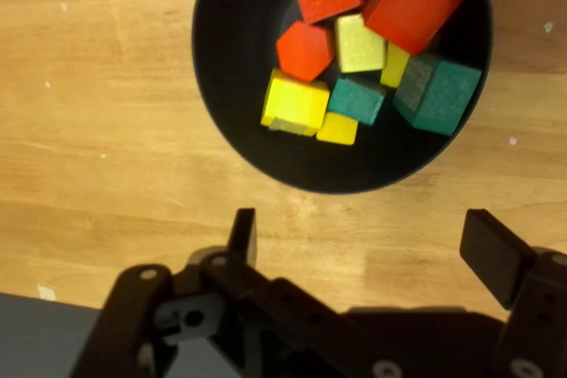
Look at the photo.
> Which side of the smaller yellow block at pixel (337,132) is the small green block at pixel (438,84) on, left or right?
right
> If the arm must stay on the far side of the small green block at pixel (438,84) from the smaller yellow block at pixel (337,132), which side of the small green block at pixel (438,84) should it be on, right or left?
right
